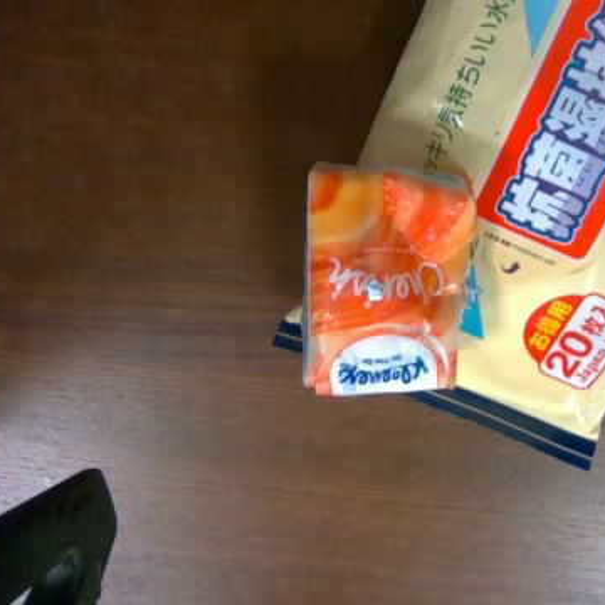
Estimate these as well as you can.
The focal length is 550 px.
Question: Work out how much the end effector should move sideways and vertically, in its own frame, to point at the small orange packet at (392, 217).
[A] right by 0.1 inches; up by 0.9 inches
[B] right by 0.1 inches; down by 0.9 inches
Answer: A

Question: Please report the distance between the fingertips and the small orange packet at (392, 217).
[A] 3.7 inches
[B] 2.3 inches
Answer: A

